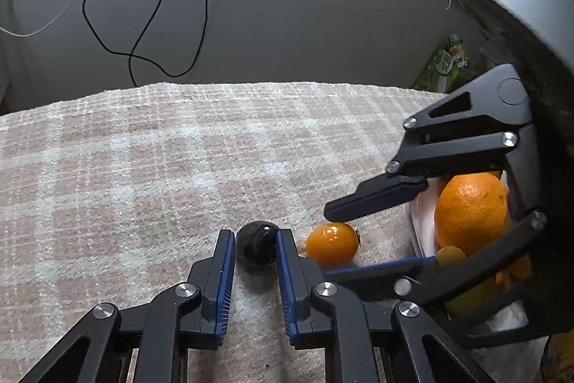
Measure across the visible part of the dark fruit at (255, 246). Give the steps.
Real size ≈ 2.1 cm
Opposite edges: (254, 264), (259, 220)
Size in the image = sqrt((259 - 254)^2 + (264 - 220)^2) = 44 px
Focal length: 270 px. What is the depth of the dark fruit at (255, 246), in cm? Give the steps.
Distance from the camera = focal length * real size / size in the image = 270 * 2.1 / 44 = 12.9 cm
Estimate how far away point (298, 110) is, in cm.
22.3
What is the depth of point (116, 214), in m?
0.13
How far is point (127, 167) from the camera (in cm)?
14.8
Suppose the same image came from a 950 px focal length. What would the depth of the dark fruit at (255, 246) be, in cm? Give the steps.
Distance from the camera = focal length * real size / size in the image = 950 * 2.1 / 44 = 45.3 cm
